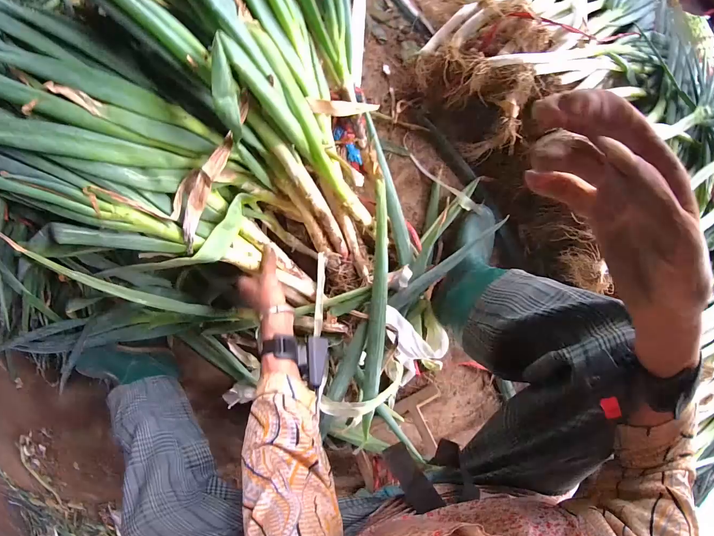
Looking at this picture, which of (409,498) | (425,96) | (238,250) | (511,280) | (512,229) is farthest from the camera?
(512,229)

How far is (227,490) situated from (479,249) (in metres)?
0.56

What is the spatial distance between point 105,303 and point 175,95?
395 mm

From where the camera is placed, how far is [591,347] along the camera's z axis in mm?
238

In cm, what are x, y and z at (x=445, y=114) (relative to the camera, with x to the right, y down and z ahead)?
(18.4, -30.0, 58.7)

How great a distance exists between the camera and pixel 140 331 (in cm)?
55.3

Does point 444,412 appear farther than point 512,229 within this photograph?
Yes

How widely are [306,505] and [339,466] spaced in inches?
22.32

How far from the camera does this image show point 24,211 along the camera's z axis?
300 mm

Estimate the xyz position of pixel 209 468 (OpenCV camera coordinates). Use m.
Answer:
(-0.214, 0.309, 0.400)

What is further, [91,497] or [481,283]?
[91,497]

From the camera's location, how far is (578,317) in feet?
0.92

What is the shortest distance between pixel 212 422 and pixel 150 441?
376 millimetres

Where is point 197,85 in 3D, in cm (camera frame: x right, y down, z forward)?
(-18.5, -22.7, 32.4)

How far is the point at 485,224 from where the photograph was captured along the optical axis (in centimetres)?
59.3

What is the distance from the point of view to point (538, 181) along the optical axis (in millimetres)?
167

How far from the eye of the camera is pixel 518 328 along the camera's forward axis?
337mm

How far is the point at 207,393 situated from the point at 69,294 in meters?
0.41

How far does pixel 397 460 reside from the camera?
37.2 cm

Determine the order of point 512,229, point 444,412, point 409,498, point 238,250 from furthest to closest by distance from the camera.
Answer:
point 444,412 → point 512,229 → point 238,250 → point 409,498

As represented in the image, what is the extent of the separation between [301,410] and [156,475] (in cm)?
23.1

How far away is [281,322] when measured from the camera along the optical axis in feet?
1.38
